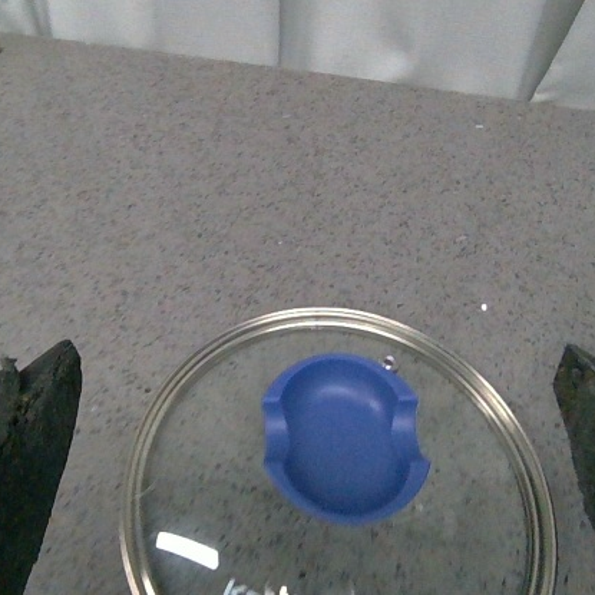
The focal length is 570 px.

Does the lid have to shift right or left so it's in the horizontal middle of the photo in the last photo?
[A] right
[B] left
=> A
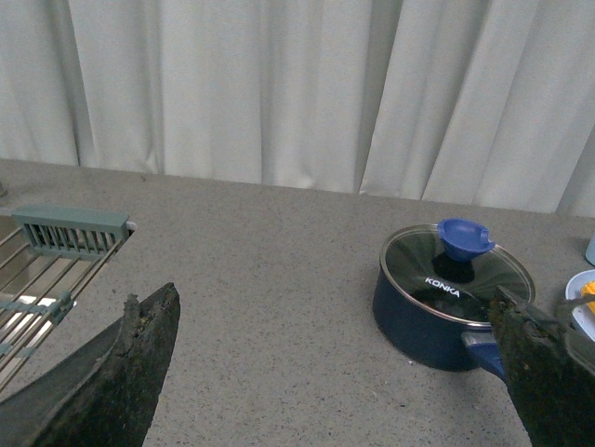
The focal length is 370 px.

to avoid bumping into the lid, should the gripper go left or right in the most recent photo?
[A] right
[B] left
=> B
